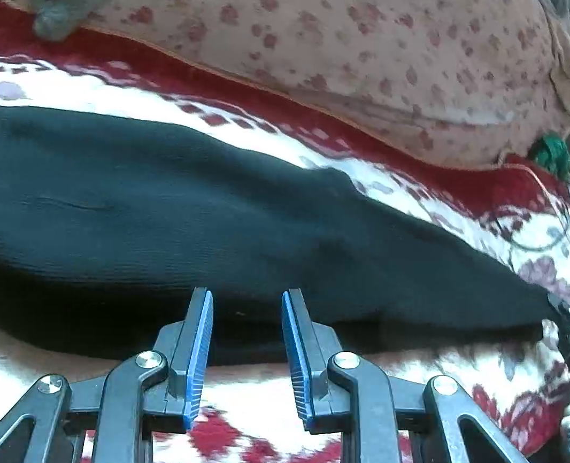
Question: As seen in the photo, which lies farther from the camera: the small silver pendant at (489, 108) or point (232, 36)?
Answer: I can't find the small silver pendant in this picture.

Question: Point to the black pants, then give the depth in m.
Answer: (155, 214), 0.157m

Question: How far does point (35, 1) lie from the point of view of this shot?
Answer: 0.261m

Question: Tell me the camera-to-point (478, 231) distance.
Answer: 0.494m

